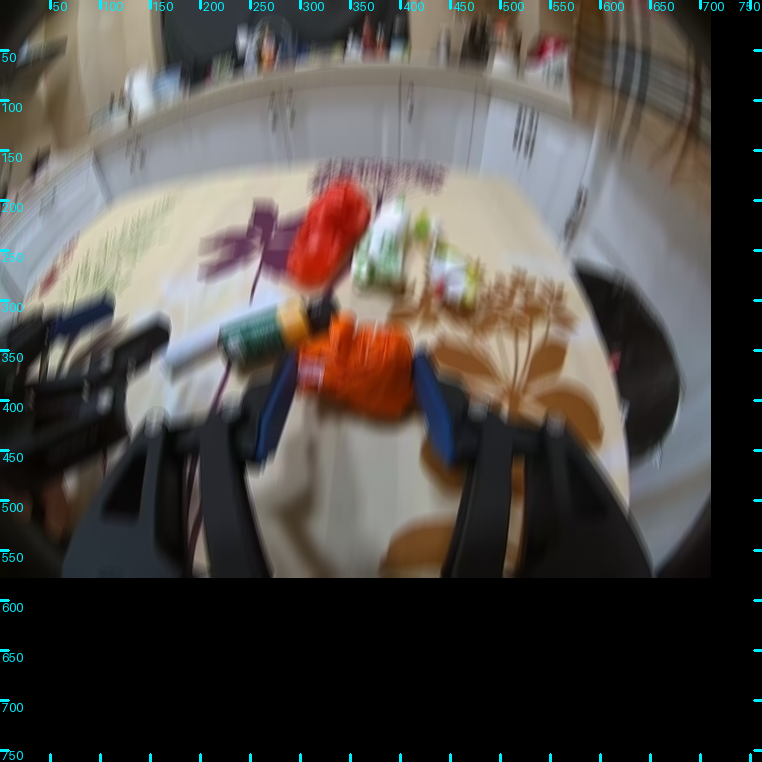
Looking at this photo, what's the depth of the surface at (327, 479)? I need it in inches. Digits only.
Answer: 4.0
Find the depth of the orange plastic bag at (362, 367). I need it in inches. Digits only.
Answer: 4.2
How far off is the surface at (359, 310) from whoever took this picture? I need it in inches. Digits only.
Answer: 6.8
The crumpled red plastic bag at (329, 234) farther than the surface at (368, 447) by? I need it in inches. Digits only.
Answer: 3.0
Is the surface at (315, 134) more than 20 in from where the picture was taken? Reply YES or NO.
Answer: YES
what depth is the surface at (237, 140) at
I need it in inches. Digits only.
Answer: 36.2
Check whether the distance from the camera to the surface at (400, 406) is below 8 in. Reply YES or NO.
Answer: YES
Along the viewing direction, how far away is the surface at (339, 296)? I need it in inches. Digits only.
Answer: 7.2
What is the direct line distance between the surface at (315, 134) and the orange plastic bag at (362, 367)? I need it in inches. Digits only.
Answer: 41.0
